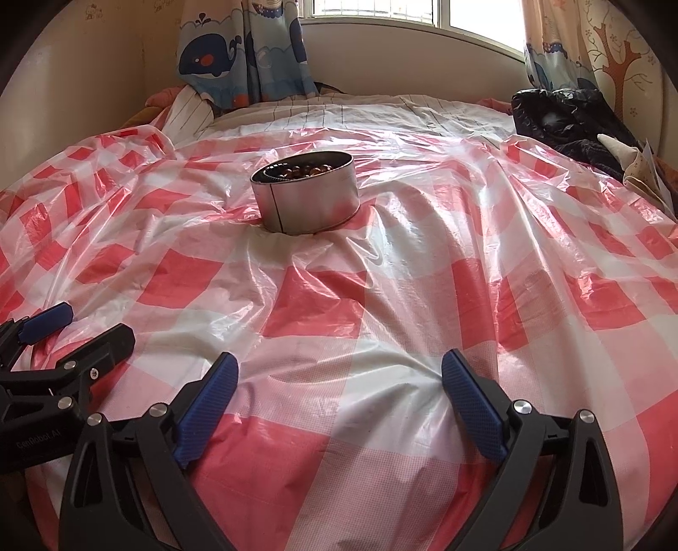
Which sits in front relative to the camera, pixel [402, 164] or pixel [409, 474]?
pixel [409, 474]
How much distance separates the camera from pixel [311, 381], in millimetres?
108
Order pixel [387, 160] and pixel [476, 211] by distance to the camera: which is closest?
pixel [476, 211]
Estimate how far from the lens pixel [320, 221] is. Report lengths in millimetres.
212
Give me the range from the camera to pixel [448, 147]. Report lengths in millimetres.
381
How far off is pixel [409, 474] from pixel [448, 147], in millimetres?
465
